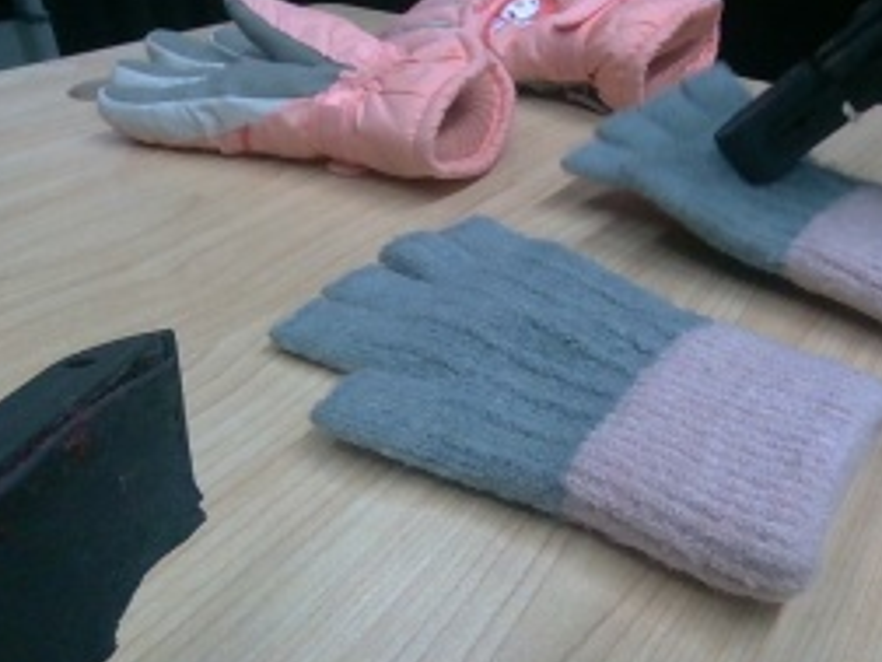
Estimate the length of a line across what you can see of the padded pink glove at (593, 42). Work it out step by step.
True size ≈ 18.1 cm
Opposite edges: (402, 20), (711, 56)
Apparent size = √((711 − 402)² + (56 − 20)²) = 311 px
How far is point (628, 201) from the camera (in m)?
0.32
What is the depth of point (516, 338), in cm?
21.1
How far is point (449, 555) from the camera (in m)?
0.16
